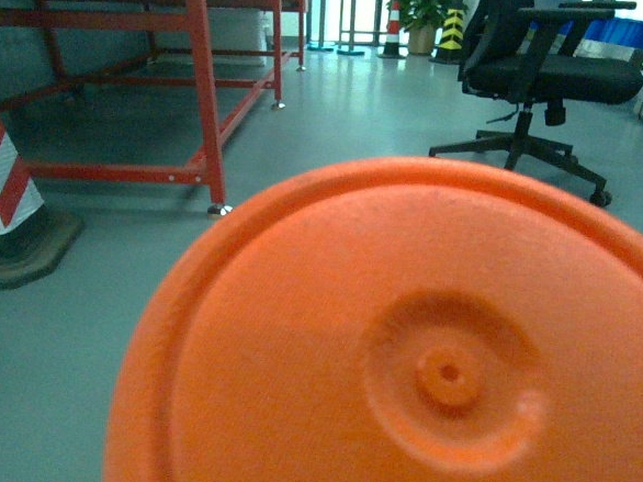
> Work out how far the surface at (518, 20) is from the camera's viewpoint. A rough figure will do.
153 cm.
> Work out how far the surface at (523, 437) is from the camera's viewpoint. A rough figure will do.
7 cm.
> Work out how far the surface at (502, 62) is from the camera's viewpoint. A rough figure will do.
148 cm.
> Work out how far the surface at (421, 399) is from the camera's viewpoint. A rough figure will do.
7 cm.
